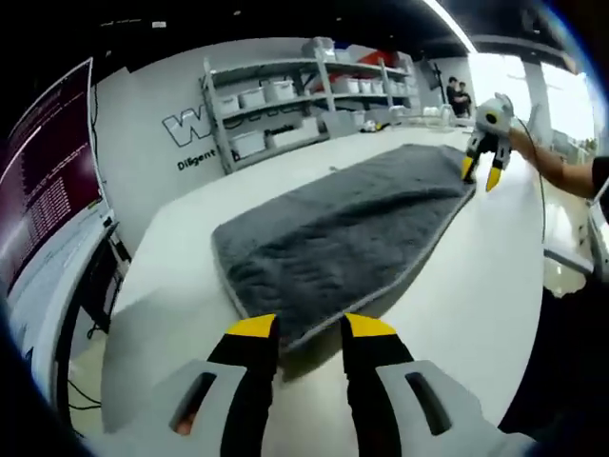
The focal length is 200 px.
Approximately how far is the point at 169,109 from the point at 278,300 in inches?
111.48

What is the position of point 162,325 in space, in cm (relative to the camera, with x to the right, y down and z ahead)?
(-17.0, 11.2, 16.8)

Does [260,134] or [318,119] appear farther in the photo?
[318,119]

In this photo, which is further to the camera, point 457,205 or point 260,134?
point 260,134

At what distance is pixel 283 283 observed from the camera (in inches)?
7.46

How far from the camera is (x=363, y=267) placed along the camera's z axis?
7.39 inches

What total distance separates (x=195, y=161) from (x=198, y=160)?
0.041 metres

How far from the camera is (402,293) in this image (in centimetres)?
15.1

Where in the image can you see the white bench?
(495,287)

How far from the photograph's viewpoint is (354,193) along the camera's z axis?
1.147ft

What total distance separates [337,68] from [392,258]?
3.495 meters

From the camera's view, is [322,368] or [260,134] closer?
[322,368]

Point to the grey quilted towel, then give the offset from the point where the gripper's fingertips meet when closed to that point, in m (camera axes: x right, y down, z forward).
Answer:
[342, 233], offset (0.043, -0.044, 0.121)

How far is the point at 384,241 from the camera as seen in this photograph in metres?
0.215

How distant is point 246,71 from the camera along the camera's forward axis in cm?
186.4

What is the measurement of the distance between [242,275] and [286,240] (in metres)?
0.073

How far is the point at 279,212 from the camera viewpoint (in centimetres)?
34.7

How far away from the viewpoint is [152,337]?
151 millimetres

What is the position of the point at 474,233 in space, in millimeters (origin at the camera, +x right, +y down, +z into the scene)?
(198, 7, 181)
